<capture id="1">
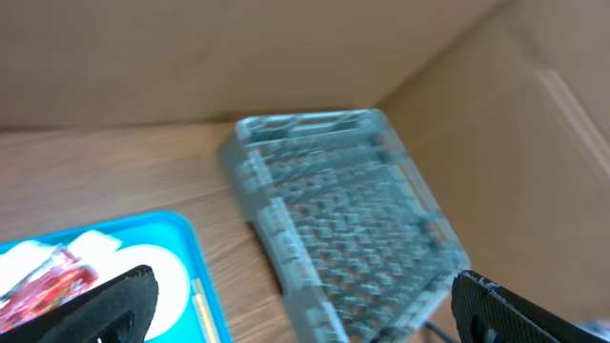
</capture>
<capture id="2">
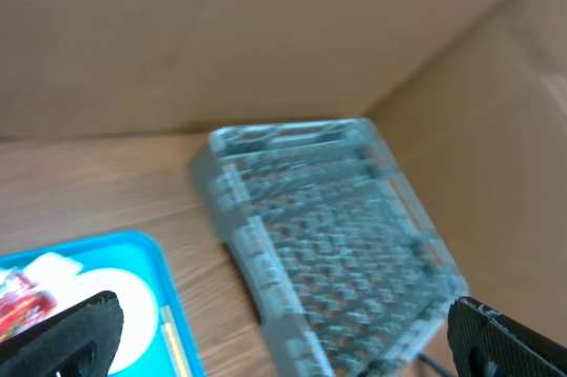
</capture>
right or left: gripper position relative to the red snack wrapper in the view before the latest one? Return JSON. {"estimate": "right"}
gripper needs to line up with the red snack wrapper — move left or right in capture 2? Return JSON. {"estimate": "left"}
